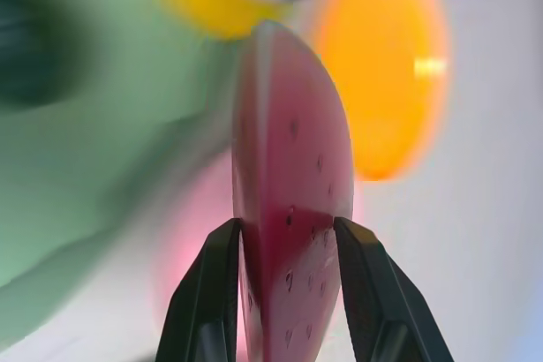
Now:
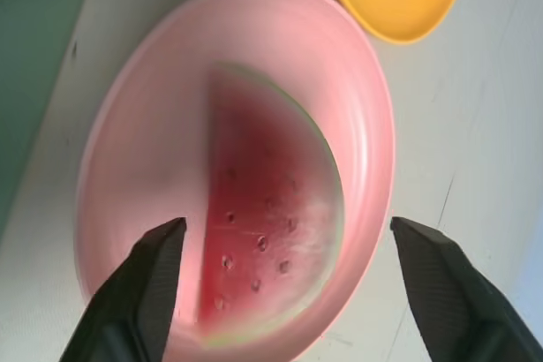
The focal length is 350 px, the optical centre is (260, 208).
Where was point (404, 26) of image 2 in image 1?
[383, 166]
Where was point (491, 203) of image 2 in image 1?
[448, 321]
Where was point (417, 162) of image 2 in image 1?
hidden
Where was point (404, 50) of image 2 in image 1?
[383, 181]
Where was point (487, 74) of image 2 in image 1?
[450, 215]
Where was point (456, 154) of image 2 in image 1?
[418, 267]
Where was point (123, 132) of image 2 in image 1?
[202, 178]
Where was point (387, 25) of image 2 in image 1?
[370, 162]
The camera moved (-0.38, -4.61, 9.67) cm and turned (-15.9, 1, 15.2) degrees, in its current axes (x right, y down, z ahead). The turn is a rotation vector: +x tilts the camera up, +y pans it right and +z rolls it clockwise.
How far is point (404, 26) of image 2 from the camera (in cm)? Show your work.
In image 1: (383, 166)
Lens distortion: small
Corrected for the turn = (383, 166) rotated by (15.9, -1, -15.2) degrees = (357, 29)
Shift in x = 357 − 404 = -47 px
Pixels from centre = 357 − 260 = 97 px
Depth = (focal length × move right − pixels from centre × move ahead) ÷ shift = (350 × (-0.38) − 97 × 9.67) ÷ (-47) = (-133 − 937.99) ÷ (-47) = -1070.99 ÷ (-47) = 22.8 cm
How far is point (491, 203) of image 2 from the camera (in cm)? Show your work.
In image 1: (448, 321)
Lens distortion: small
Corrected for the turn = (448, 321) rotated by (15.9, -1, -15.2) degrees = (444, 171)
Shift in x = 444 − 491 = -47 px
Pixels from centre = 444 − 260 = 184 px
Depth = (focal length × move right − pixels from centre × move ahead) ÷ shift = (350 × (-0.38) − 184 × 9.67) ÷ (-47) = (-133 − 1779.28) ÷ (-47) = -1912.28 ÷ (-47) = 40.7 cm
